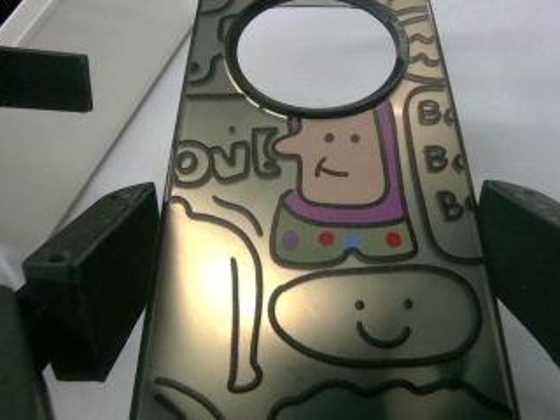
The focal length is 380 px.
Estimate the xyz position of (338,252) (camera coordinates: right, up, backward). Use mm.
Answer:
(12, -9, -80)

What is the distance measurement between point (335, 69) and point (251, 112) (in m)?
0.15

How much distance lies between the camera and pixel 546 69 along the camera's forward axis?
15.4 cm

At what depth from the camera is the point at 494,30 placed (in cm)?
17.7

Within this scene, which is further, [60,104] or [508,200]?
[60,104]

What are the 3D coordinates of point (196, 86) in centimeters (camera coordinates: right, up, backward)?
(-2.2, 3.3, -10.1)

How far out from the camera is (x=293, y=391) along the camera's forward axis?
7.0 cm

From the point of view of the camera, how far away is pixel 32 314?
6.1cm

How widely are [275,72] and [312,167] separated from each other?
0.19 metres

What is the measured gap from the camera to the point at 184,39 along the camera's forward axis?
0.35 m

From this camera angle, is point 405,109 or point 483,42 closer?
point 405,109

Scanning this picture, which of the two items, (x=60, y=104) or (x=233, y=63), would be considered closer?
(x=233, y=63)

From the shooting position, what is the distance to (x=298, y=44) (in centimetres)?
25.8

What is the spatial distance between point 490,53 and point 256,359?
17.4cm

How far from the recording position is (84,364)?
0.07 meters

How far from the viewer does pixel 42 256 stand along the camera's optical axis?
6.4cm

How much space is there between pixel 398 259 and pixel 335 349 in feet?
0.07

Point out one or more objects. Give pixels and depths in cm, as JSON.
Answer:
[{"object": "phone case", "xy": [331, 217], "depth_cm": 8.3}]
